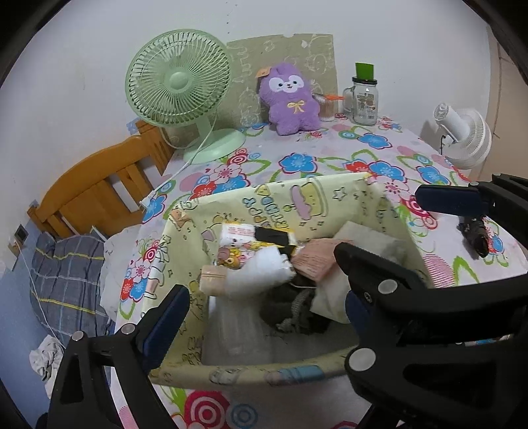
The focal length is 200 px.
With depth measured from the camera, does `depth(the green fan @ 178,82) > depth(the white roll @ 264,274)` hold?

yes

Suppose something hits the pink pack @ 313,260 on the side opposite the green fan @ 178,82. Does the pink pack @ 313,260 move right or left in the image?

left

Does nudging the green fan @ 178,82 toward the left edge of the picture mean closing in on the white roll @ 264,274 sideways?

no

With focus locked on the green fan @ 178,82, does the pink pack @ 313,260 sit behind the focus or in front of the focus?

in front of the focus

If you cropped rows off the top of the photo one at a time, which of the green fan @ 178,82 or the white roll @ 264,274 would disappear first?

the green fan

